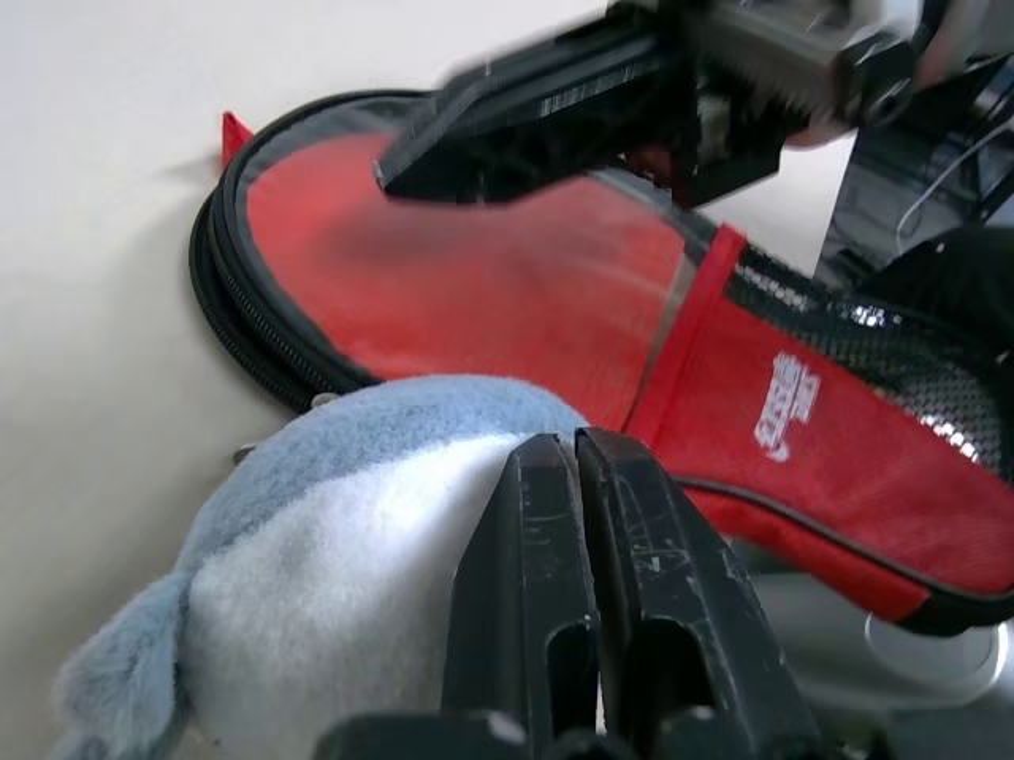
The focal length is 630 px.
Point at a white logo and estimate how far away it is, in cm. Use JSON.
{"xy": [794, 387], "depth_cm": 18.4}
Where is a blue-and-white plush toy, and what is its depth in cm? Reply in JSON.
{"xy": [297, 616], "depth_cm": 7.9}
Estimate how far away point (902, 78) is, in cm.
11.0
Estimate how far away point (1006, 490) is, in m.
0.173
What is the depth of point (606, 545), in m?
0.069
